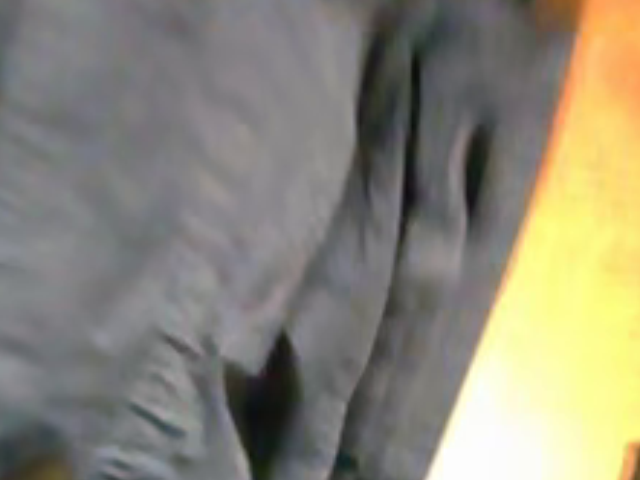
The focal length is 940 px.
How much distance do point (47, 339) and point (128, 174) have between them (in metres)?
0.053

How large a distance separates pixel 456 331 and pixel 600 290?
0.039m

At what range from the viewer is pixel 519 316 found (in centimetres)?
24.7

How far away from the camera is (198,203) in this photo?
10.17 inches

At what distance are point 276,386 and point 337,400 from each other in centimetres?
1.7

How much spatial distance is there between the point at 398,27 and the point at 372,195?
0.045 m

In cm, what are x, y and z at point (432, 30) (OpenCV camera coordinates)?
(3.0, -5.5, 24.2)

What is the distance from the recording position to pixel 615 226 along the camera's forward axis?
0.787ft

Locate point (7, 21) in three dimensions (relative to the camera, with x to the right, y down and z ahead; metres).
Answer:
(-0.088, -0.062, 0.262)

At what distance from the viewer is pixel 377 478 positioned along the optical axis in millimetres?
258

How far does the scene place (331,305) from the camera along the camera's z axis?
0.837 feet

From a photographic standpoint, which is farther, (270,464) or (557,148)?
(270,464)

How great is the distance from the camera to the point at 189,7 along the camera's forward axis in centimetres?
25.3

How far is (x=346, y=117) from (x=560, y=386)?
9.0 cm

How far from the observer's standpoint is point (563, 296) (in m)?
0.244

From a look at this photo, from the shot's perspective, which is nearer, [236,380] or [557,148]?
[557,148]

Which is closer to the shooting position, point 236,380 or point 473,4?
point 473,4

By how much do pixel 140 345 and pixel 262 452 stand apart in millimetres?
45

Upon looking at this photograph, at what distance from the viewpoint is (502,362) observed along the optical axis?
24.9 cm

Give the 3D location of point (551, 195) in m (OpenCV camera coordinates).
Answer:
(0.060, -0.012, 0.242)

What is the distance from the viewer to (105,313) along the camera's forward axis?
267mm
